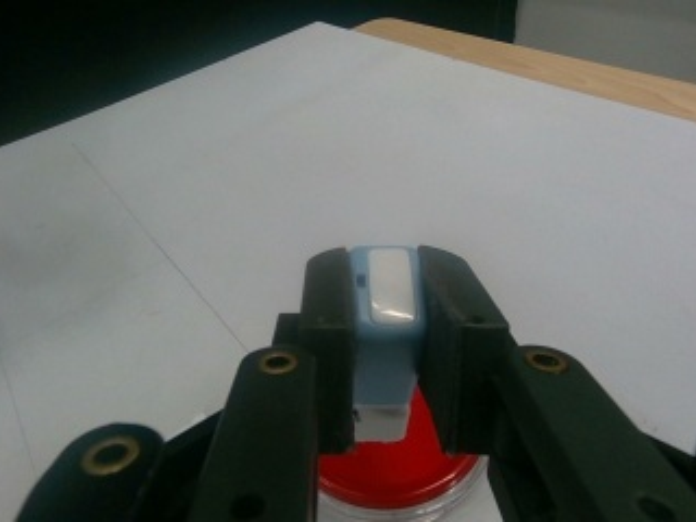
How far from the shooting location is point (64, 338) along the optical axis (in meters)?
0.229

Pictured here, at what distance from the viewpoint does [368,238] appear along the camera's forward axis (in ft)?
0.837

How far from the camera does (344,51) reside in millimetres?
452

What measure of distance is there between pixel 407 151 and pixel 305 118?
9.5 cm

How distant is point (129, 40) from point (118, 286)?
1.340ft

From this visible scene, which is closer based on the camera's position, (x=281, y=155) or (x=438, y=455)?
(x=438, y=455)

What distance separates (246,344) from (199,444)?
0.150 meters

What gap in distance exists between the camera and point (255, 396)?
0.063m

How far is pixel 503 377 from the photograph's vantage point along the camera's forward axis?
7.2 cm

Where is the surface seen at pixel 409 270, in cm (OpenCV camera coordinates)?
(1.2, 0.2, 9.4)

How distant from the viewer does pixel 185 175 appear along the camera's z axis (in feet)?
1.067

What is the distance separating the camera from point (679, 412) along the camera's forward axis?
0.547 ft

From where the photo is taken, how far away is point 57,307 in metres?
0.245

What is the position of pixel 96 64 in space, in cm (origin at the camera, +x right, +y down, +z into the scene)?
(-27.6, -21.6, 51.1)

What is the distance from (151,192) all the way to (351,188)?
13.7 centimetres

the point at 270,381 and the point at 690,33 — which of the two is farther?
the point at 690,33

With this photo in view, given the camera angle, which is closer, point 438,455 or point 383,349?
point 383,349

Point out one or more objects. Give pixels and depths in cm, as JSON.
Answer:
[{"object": "round red dish", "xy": [401, 475], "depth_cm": 15.0}, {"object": "pale blue block", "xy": [383, 359], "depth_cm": 9.1}]
